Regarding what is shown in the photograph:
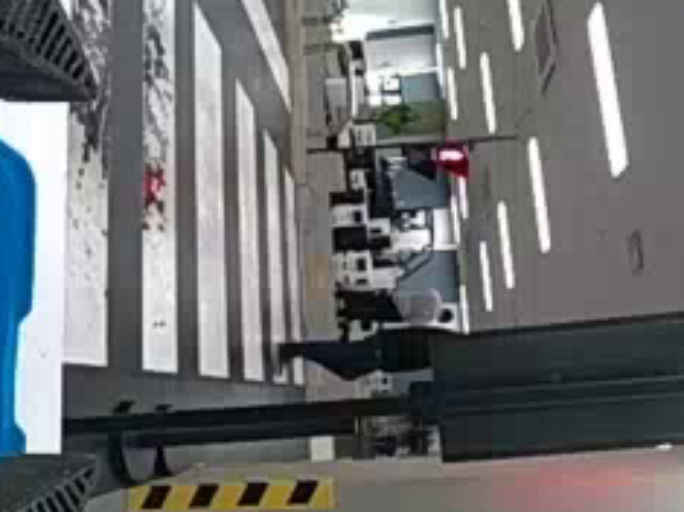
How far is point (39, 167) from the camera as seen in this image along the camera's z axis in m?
0.635

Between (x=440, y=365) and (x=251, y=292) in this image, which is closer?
(x=440, y=365)

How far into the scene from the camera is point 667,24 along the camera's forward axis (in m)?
3.634

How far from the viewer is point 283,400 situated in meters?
5.415

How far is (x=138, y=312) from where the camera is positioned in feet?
8.568

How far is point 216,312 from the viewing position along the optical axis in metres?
3.695

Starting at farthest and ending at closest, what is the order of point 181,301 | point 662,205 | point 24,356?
point 662,205 > point 181,301 > point 24,356

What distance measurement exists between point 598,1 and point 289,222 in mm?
3358

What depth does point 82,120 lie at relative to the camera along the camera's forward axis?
2278 mm

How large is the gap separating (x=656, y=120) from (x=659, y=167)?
0.920ft

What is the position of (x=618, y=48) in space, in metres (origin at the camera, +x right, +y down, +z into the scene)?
(1.890, -1.424, 4.389)

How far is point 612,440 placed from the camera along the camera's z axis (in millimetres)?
1636

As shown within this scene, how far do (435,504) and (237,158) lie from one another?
9.685 ft

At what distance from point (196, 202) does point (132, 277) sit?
3.223 ft

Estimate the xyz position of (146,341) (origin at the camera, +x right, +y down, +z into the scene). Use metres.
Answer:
(-0.835, 0.369, 2.676)

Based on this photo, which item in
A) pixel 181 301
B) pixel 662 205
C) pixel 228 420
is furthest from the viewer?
pixel 662 205

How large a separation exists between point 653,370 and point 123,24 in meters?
2.444

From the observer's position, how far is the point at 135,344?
256.3 centimetres

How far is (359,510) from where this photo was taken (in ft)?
7.359

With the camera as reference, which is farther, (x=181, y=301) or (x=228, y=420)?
(x=181, y=301)

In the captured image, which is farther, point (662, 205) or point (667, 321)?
point (662, 205)

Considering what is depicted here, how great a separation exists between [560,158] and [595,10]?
159.1 cm

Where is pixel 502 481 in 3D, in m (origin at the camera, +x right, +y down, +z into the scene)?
(0.564, 0.797, 2.215)
